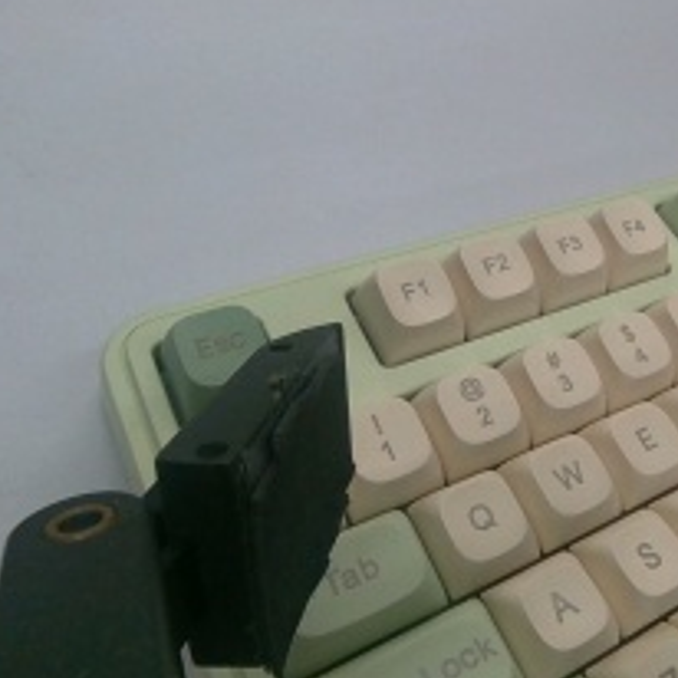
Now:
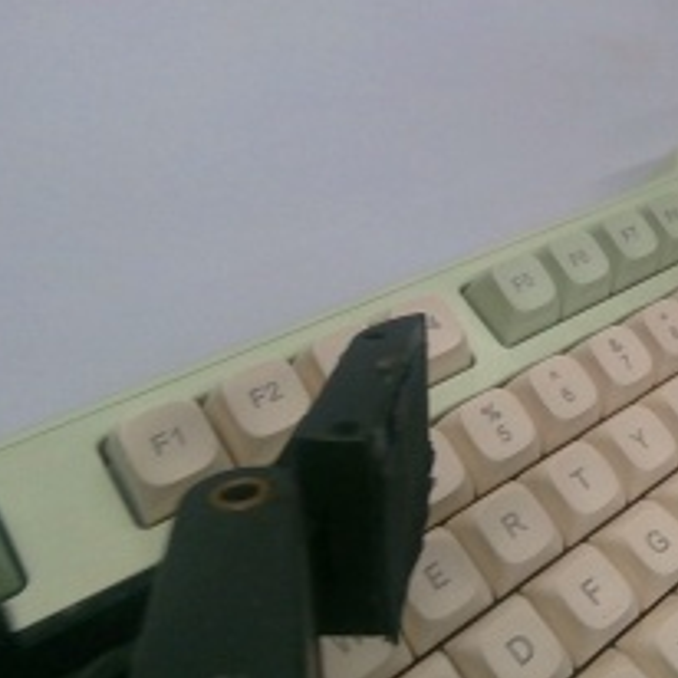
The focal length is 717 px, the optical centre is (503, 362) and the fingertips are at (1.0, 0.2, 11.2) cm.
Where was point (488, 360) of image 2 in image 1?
out of view
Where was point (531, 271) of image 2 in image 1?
out of view
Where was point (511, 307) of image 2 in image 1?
out of view
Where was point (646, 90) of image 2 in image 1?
out of view
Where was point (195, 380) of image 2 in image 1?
[439, 248]
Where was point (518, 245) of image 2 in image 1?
out of view
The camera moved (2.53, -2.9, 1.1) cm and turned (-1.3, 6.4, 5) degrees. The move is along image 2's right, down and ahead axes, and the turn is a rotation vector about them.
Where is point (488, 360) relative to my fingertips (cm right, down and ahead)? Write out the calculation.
Match in image 1: out of view, so can't triangulate
Depth ≈ 16.6 cm
Right of the camera = (x - centre x) × depth / focal length = (488 - 503) × 16.6 / 717 = -0.3 cm
Down from the camera = (y - centre y) × depth / focal length = (360 - 362) × 16.6 / 717 = 0.0 cm
From the fingertips = (right, down, depth) - fingertips = (-0.3, 0.0, 16.6) - (1.0, 0.2, 11.2) = (-1.3, -0.2, 5.4) cm
Between the fingers? no
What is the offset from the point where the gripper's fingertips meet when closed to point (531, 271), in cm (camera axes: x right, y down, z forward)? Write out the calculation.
Match in image 1: out of view, so can't triangulate
Depth ≈ 17.3 cm
Right of the camera = (x - centre x) × depth / focal length = (531 - 503) × 17.3 / 717 = 0.7 cm
Down from the camera = (y - centre y) × depth / focal length = (271 - 362) × 17.3 / 717 = -2.2 cm
From the fingertips = (right, down, depth) - fingertips = (0.7, -2.2, 17.3) - (1.0, 0.2, 11.2) = (-0.3, -2.4, 6.1) cm
Between the fingers? no
